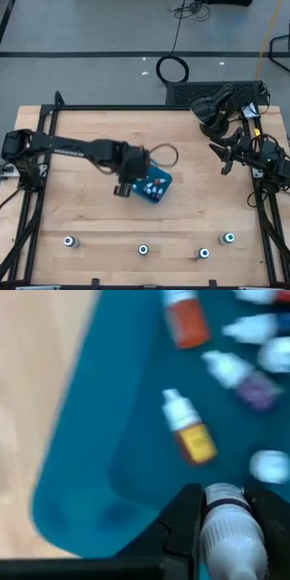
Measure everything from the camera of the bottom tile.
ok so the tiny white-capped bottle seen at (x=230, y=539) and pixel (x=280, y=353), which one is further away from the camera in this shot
pixel (x=280, y=353)

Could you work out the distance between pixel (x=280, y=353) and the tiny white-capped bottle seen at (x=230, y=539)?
13.5 cm

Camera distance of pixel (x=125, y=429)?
20.6 cm

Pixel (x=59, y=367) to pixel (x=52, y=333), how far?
2.3 cm

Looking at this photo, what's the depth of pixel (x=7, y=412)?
23.2 cm

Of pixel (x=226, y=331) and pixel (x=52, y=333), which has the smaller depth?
pixel (x=226, y=331)

